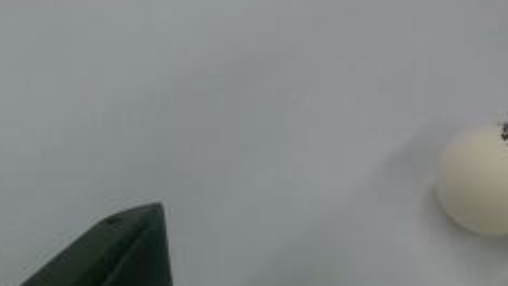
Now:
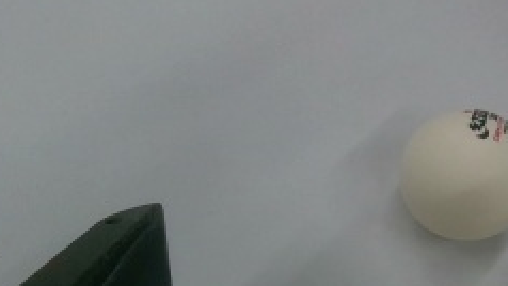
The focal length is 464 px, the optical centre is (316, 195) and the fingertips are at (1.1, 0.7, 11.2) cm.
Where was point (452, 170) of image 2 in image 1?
[485, 174]
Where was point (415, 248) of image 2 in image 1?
[441, 244]
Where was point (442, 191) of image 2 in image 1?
[475, 191]
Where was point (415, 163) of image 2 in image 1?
[449, 168]
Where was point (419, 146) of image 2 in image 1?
[454, 153]
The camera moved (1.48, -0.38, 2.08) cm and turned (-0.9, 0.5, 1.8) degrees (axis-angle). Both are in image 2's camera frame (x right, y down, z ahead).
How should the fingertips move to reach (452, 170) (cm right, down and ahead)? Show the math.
Match in image 1: (485, 174)
Lens distortion: small
Corrected for the turn = (485, 174) rotated by (0.9, -0.5, -1.8) degrees = (480, 162)
Parallax in x = 480 - 452 = 28 px
Pixels from centre = 480 - 316 = 164 px
Depth = (focal length * move right - pixels from centre * move ahead) / parallax = (464 * 1.48 - 164 * 2.08) / 28 = (686.72 - 341.12) / 28 = 345.6 / 28 = 12.3 cm
Right of the camera = (x - centre x) * depth / focal length = (452 - 316) * 12.3 / 464 = 3.6 cm
Down from the camera = (y - centre y) * depth / focal length = (170 - 195) * 12.3 / 464 = -0.7 cm
From the fingertips = (right, down, depth) - fingertips = (3.6, -0.7, 12.3) - (1.1, 0.7, 11.2) = (2.5, -1.4, 1.1) cm
Would the fingertips close on that exact spot? no
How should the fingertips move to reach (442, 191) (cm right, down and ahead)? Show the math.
Match in image 1: (475, 191)
Lens distortion: small
Corrected for the turn = (475, 191) rotated by (0.9, -0.5, -1.8) degrees = (470, 179)
Parallax in x = 470 - 442 = 28 px
Pixels from centre = 470 - 316 = 154 px
Depth = (focal length * move right - pixels from centre * move ahead) / parallax = (464 * 1.48 - 154 * 2.08) / 28 = (686.72 - 320.32) / 28 = 366.4 / 28 = 13.1 cm
Right of the camera = (x - centre x) * depth / focal length = (442 - 316) * 13.1 / 464 = 3.6 cm
Down from the camera = (y - centre y) * depth / focal length = (191 - 195) * 13.1 / 464 = -0.1 cm
From the fingertips = (right, down, depth) - fingertips = (3.6, -0.1, 13.1) - (1.1, 0.7, 11.2) = (2.5, -0.8, 1.9) cm
Would the fingertips close on that exact spot? no
